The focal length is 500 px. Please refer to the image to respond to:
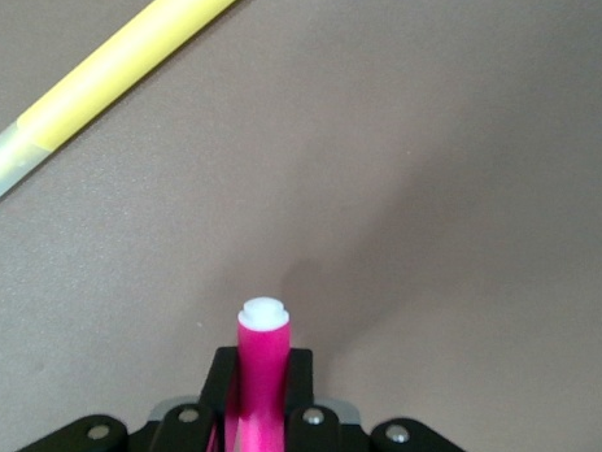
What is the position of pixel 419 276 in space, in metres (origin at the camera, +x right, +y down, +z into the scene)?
(0.043, 0.018, 0.183)

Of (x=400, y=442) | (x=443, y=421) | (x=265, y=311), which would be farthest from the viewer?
(x=443, y=421)

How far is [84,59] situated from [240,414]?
0.128 m

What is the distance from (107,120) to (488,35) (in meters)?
0.134

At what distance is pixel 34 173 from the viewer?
17.6 cm

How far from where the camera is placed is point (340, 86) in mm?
170

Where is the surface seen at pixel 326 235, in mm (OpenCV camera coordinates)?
(9, 3, 180)

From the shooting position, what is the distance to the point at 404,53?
16.8cm

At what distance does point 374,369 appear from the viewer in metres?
0.190

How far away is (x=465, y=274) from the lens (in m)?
0.182

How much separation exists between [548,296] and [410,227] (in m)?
0.057

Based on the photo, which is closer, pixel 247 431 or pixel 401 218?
pixel 247 431

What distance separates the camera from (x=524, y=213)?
0.584ft

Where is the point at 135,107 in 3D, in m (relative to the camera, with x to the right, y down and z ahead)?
(-0.057, -0.041, 0.171)

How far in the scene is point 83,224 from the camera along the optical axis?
18.0 cm

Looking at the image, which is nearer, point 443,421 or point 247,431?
point 247,431

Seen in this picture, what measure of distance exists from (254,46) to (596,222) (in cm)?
13.6

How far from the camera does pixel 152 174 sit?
176mm

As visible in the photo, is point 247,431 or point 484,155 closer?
point 247,431

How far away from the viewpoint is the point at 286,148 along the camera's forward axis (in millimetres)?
174

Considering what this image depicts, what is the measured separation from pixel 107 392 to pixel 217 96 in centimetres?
11.8

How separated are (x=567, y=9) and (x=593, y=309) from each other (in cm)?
10.7

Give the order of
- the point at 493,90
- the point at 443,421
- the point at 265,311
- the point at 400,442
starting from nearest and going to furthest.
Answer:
the point at 400,442, the point at 265,311, the point at 493,90, the point at 443,421
